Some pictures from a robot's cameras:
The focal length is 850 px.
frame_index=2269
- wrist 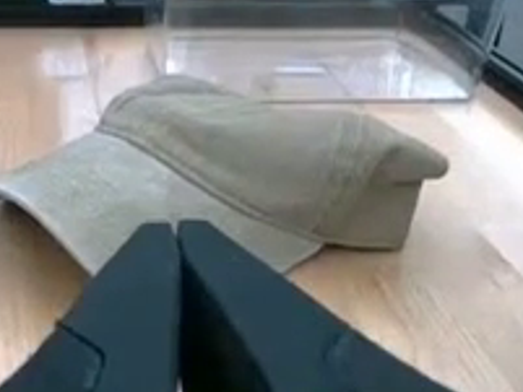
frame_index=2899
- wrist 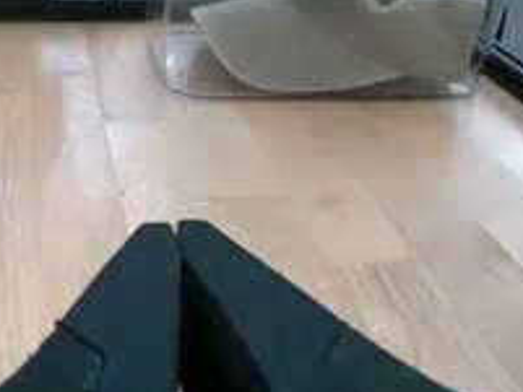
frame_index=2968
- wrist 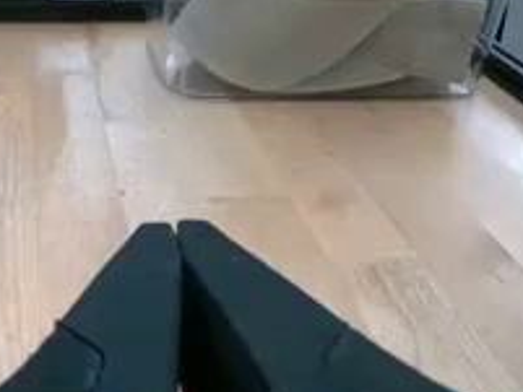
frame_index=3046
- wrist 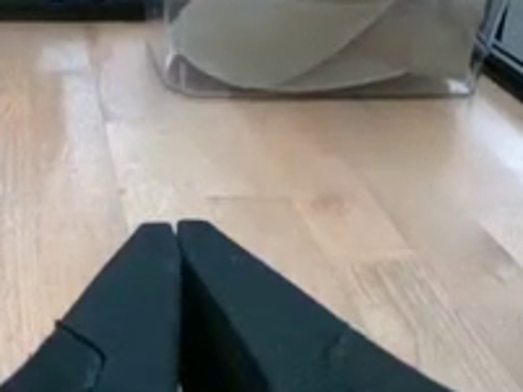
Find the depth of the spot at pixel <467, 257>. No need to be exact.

17 in.

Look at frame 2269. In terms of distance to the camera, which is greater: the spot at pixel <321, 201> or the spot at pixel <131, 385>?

The spot at pixel <321, 201>.

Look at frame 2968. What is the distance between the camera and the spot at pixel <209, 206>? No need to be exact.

18 in.

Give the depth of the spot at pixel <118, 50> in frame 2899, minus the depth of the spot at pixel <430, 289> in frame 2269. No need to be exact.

9 in.

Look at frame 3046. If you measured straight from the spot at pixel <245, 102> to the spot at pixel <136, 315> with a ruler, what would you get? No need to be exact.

20 in.

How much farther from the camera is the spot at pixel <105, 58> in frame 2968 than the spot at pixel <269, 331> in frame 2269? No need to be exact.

22 in.

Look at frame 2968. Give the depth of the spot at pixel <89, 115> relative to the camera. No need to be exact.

22 in.

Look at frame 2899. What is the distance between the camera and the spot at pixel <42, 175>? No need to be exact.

18 in.

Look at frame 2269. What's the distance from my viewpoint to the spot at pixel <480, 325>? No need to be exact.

16 in.

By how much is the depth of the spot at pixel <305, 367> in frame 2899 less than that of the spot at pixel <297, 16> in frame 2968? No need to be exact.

20 in.

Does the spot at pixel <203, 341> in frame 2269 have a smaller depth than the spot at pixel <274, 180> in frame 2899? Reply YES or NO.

YES.

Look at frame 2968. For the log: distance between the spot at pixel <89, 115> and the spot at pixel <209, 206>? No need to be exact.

5 in.

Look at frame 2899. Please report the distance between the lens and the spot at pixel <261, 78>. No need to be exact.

23 in.

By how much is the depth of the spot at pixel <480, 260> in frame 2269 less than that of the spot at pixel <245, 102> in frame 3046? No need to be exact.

6 in.

